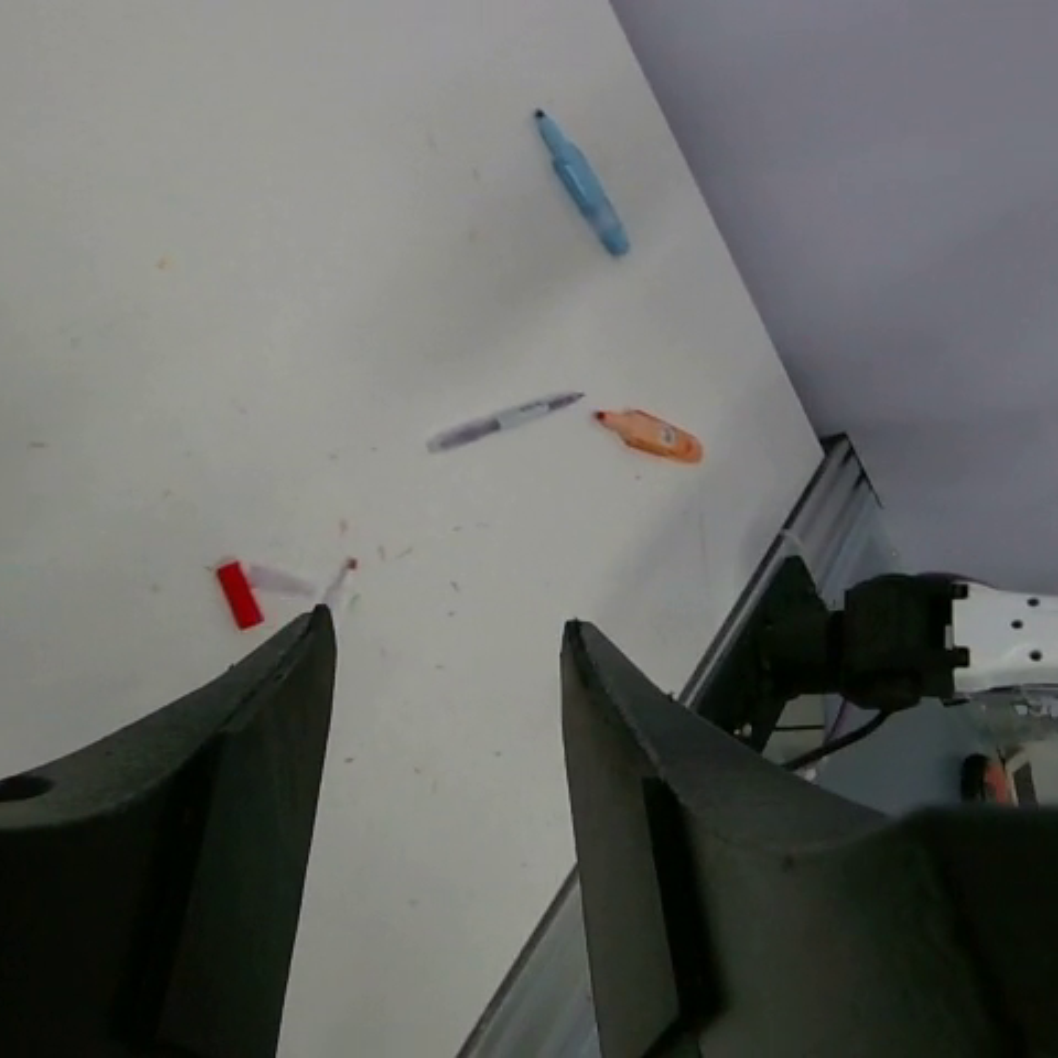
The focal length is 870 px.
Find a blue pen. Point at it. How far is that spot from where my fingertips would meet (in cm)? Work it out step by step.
Where the fingertips would meet: pixel (447, 637), depth ≈ 14.9 cm
Blue pen: pixel (569, 164), depth ≈ 61.2 cm
Forward = object depth − fingertip depth = 61.2 − 14.9 = 46.3 cm
Right of the fingertips ≈ 6.8 cm
Down from the fingertips ≈ -28.1 cm
Total distance = √(forward² + right² + down²) = √(46.3² + 6.8² + (-28.1)²) = 54.6 cm
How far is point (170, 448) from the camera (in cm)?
39.0
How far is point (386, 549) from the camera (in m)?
0.46
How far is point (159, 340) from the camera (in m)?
0.40
